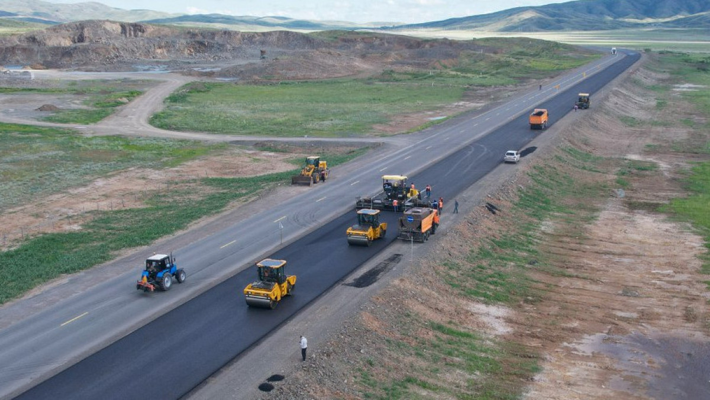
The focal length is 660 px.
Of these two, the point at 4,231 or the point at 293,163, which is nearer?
the point at 4,231

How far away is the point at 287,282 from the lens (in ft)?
115

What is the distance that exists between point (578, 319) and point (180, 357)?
22643 millimetres

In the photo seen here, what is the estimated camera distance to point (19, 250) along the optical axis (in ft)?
149

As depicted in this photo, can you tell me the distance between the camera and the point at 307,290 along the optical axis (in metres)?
36.2

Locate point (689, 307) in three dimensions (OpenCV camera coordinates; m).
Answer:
(20.21, 6.52, 39.97)

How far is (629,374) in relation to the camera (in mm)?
32156

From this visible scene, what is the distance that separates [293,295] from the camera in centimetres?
3559

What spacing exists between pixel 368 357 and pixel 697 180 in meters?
55.5

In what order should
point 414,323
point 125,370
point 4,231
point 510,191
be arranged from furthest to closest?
point 510,191 → point 4,231 → point 414,323 → point 125,370

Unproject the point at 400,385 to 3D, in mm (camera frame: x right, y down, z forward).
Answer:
(1938, 7840, 27969)

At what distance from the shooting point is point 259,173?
70.2 meters

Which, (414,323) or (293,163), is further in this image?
(293,163)

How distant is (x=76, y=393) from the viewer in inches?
1022

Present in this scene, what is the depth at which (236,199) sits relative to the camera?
57531mm

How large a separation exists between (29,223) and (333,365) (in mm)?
34859

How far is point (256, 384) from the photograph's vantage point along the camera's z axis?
2630cm

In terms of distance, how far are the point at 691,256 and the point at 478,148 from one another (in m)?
32.4

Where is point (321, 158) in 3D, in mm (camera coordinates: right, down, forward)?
(-3865, -4754, 76500)

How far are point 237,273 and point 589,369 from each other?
20008mm

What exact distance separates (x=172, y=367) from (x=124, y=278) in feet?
41.0

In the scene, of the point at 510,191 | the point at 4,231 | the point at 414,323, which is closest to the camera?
the point at 414,323

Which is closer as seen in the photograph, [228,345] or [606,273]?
[228,345]
